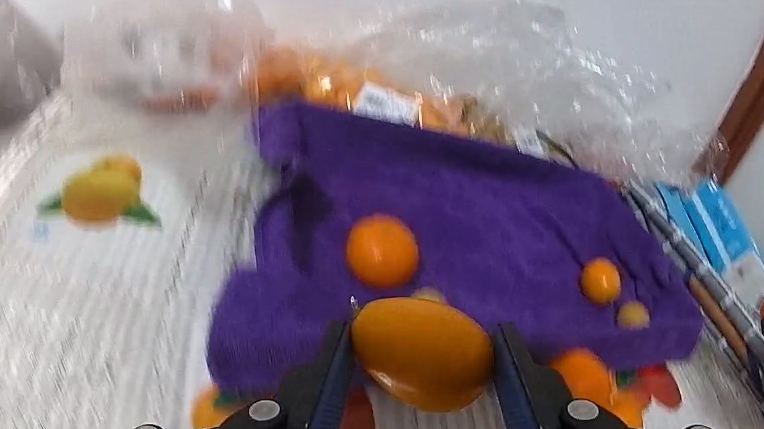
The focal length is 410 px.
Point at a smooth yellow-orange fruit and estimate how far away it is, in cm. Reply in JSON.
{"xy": [421, 353], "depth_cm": 10.7}
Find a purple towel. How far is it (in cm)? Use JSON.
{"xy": [463, 219], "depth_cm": 31.9}
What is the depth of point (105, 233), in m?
0.18
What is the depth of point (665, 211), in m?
0.39
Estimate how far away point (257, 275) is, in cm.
16.0
